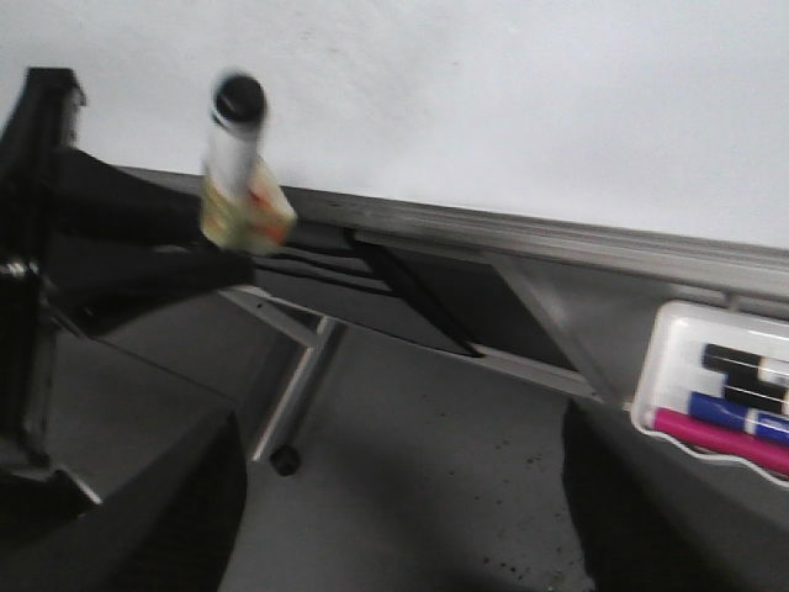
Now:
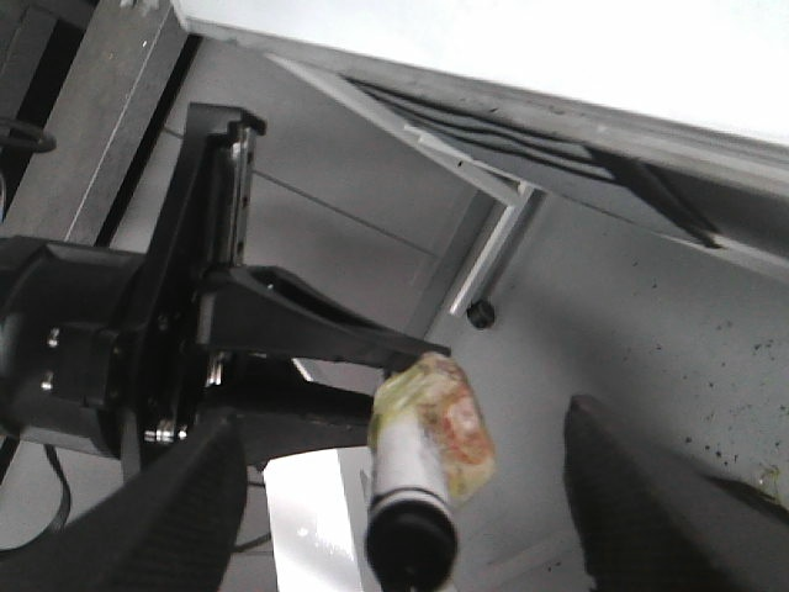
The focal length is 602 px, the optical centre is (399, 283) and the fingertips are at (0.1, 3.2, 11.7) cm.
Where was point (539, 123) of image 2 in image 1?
[320, 216]
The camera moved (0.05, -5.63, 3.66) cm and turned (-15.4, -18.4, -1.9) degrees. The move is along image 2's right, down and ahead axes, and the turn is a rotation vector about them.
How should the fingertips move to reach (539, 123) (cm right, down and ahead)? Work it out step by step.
Same point in image 1: (320, 216)
Lens distortion: small
With the camera's turn undone = (320, 216) rotated by (15.4, 18.4, 1.9) degrees = (523, 40)
Parallax in y = 40 - 123 = -83 px
Pixels from centre = 40 - 283 = -243 px
Depth = (focal length * move down - pixels from centre * move ahead) / parallax = (602 * (-5.63) - (-243) * 3.66) / (-83) = (-3389.26 - (-889.38)) / (-83) = -2499.88 / (-83) = 30.1 cm
Right of the camera = (x - centre x) * depth / focal length = (539 - 399) * 30.1 / 602 = 7.0 cm
Down from the camera = (y - centre y) * depth / focal length = (123 - 283) * 30.1 / 602 = -8.0 cm
From the fingertips = (right, down, depth) - fingertips = (7.0, -8.0, 30.1) - (0.1, 3.2, 11.7) = (6.9, -11.2, 18.4) cm
Would the fingertips close on that exact spot? no
